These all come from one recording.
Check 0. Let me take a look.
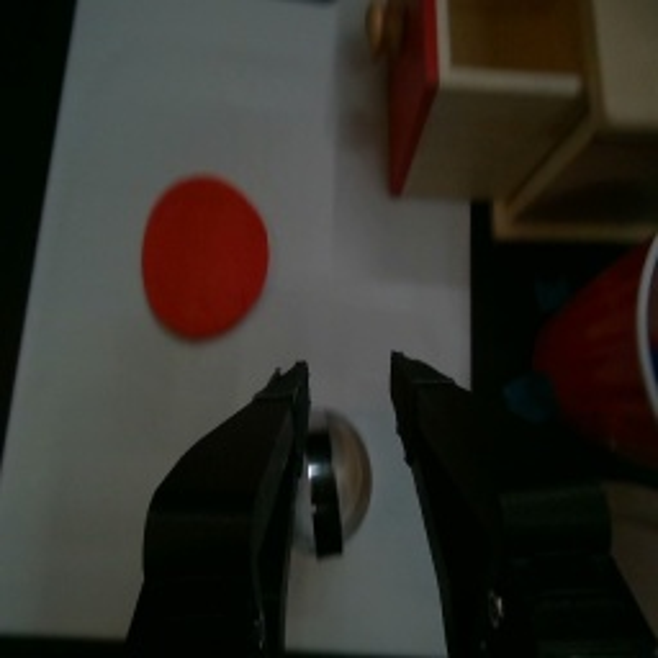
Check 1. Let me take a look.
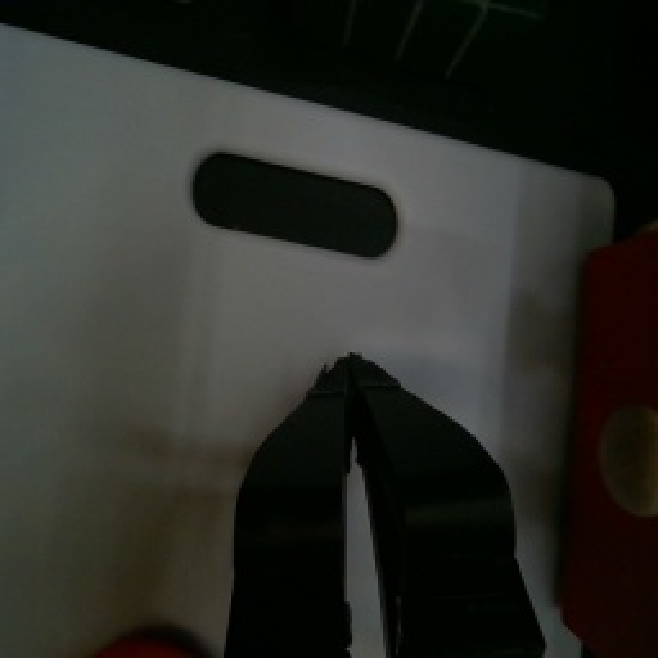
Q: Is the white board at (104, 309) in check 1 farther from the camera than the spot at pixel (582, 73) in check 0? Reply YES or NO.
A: NO
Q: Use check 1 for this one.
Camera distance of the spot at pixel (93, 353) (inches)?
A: 6.7
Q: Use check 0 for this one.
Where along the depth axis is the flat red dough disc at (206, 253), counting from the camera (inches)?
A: 10.1
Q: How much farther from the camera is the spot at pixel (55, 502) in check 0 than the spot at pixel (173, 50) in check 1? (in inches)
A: 2.4
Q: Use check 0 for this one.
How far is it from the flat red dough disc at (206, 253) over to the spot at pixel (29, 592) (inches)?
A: 7.1
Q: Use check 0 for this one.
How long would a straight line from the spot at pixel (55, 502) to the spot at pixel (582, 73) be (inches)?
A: 13.5
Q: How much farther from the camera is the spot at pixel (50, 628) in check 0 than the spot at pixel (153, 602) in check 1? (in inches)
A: 2.6
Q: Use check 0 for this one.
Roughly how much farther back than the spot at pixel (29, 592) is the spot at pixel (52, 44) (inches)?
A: 2.0
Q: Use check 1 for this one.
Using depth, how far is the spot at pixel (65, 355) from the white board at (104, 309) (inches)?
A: 0.8
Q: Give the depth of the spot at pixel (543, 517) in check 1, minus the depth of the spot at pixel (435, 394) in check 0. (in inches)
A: 2.8
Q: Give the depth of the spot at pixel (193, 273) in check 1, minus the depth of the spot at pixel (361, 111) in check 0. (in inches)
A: -4.4
